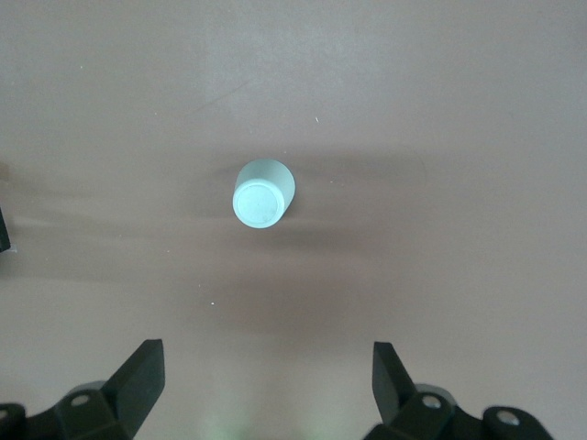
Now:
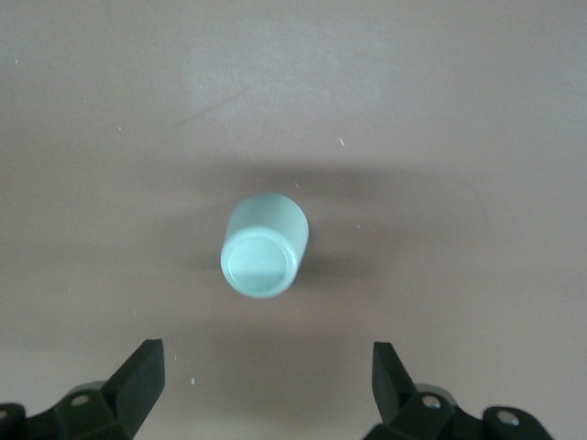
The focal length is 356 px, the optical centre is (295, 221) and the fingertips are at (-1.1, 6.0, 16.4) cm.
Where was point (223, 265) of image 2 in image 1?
[234, 204]
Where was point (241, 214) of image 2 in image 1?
[246, 172]
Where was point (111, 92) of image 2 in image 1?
[149, 87]
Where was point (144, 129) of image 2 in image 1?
[173, 114]
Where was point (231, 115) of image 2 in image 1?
[236, 102]
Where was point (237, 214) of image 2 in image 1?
[242, 172]
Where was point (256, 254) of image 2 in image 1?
[257, 196]
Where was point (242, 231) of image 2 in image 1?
[246, 182]
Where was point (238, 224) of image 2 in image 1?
[244, 178]
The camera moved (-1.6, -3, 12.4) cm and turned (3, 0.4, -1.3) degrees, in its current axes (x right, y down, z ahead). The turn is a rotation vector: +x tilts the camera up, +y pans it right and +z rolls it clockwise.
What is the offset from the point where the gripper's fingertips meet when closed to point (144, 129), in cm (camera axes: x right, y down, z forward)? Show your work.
Same point in image 1: (173, 114)
Lens distortion: small
Without the rotation = (173, 114) rotated by (-3, -0.4, 1.3) degrees = (174, 131)
Parallax in x = 174 - 144 = 30 px
Pixels from centre = 174 - 295 = -121 px
Depth = (focal length × move right - pixels from centre × move ahead) / parallax = (356 × (-1.6) - (-121) × 12.4) / 30 = (-569.6 - (-1500.4)) / 30 = 930.8 / 30 = 31.0 cm
Right of the camera ≈ -13.3 cm
Down from the camera ≈ -8.1 cm
Offset = (right, down, depth) - fingertips = (-13.3, -8.1, 31.0) - (-1.1, 6.0, 16.4) = (-12.2, -14.1, 14.6) cm
If I closed now, would that point be between the fingertips? no
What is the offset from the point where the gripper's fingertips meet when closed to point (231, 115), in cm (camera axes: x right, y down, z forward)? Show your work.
Same point in image 1: (236, 102)
Lens distortion: small
Without the rotation = (236, 102) rotated by (-3, -0.4, 1.3) degrees = (237, 121)
Parallax in x = 237 - 231 = 6 px, too small to triangulate
Estimated depth ≈ 30.9 cm
Right of the camera = (x - centre x) × depth / focal length = (231 - 295) × 30.9 / 356 = -5.6 cm
Down from the camera = (y - centre y) × depth / focal length = (115 - 221) × 30.9 / 356 = -9.2 cm
Offset = (right, down, depth) - fingertips = (-5.6, -9.2, 30.9) - (-1.1, 6.0, 16.4) = (-4.5, -15.2, 14.5) cm
If I closed now, would that point be between the fingertips? no
